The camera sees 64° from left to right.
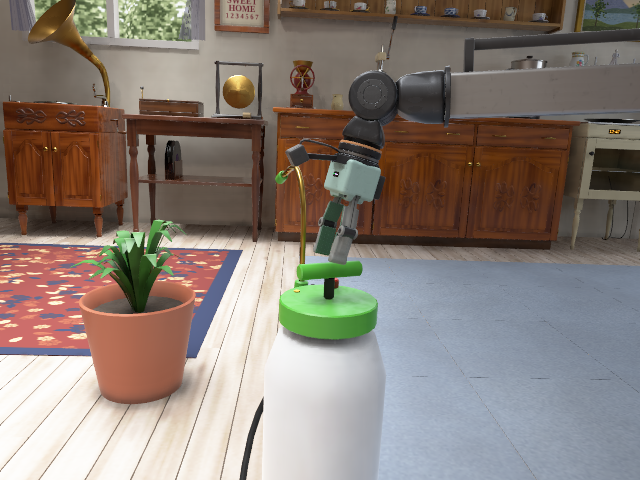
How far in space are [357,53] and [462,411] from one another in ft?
9.502

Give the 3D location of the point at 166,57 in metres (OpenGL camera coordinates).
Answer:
(-1.081, 1.285, -3.584)

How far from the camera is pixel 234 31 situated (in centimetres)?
354.6

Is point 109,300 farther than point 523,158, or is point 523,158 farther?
point 523,158

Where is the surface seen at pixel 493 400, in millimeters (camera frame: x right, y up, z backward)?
(490, -453, -1436)

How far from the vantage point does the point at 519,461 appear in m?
1.168

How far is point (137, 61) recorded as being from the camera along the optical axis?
11.746ft

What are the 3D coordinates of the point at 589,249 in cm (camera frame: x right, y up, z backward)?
(187.9, -6.6, -354.8)

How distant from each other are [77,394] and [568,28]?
3882 millimetres

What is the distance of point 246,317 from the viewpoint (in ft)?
6.529

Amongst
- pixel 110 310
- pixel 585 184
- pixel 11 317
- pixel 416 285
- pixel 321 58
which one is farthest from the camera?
pixel 321 58

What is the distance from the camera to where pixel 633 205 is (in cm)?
397.7

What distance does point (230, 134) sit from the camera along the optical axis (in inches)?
124.84

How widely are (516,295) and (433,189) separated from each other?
42.33 inches

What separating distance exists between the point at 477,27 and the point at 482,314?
95.07 inches

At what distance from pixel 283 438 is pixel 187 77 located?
3341 mm

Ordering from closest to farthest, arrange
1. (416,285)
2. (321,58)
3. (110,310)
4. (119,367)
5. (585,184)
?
(119,367)
(110,310)
(416,285)
(585,184)
(321,58)

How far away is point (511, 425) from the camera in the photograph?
1314mm

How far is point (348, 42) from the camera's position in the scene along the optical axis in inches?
142.58

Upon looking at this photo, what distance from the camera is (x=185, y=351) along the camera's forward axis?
1418 millimetres

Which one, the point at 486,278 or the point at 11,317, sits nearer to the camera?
the point at 11,317

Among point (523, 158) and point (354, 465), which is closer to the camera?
point (354, 465)

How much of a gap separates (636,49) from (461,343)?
3.167 meters
